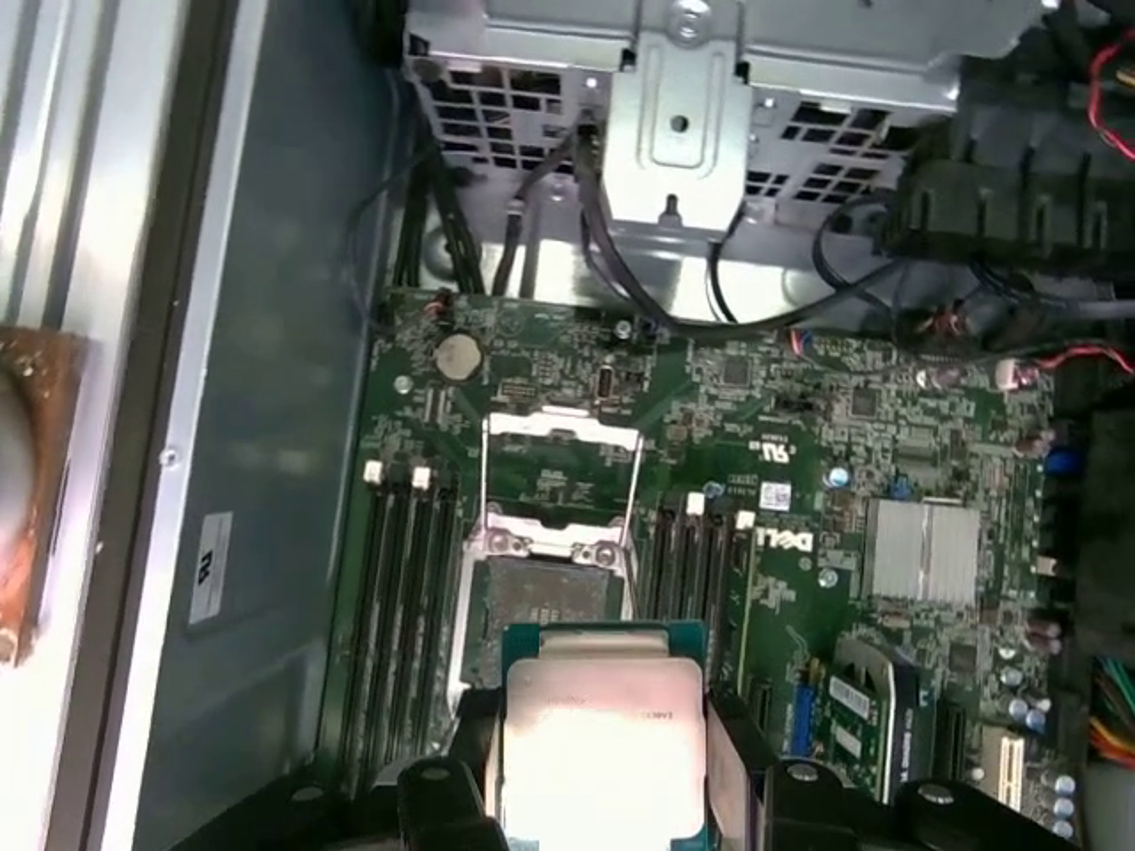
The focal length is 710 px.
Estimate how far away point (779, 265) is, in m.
0.331
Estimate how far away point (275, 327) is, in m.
0.223
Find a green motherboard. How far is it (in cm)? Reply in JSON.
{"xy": [829, 504], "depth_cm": 30.8}
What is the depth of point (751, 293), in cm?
32.9
